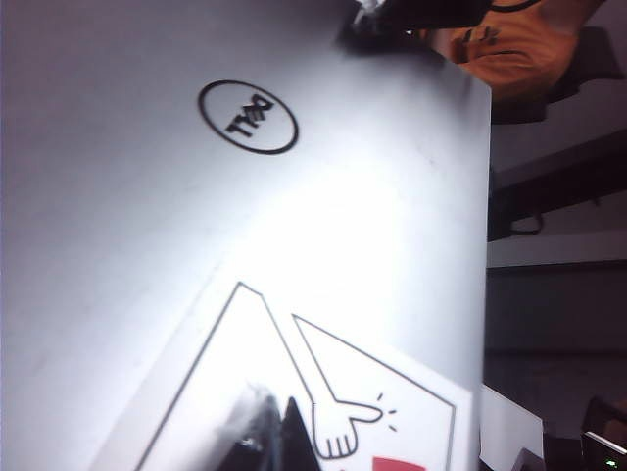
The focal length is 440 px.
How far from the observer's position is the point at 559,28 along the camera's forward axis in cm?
96.1

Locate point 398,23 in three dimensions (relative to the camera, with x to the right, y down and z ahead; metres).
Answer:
(0.043, -0.119, 0.250)

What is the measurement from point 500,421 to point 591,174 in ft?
1.394

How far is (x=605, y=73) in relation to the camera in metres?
1.030

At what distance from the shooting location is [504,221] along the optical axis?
488 mm

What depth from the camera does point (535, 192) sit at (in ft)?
1.498

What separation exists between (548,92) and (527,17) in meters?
0.182

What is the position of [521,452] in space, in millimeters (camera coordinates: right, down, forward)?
(300, 325, 672)

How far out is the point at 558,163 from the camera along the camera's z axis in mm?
445

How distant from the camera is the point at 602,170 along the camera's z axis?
0.426m

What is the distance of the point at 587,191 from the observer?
44.1cm

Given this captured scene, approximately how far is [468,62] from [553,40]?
182 millimetres

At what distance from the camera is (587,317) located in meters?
1.788

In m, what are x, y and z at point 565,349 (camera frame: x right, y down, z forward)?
(0.944, 0.438, 1.732)

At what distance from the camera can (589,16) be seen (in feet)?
3.118
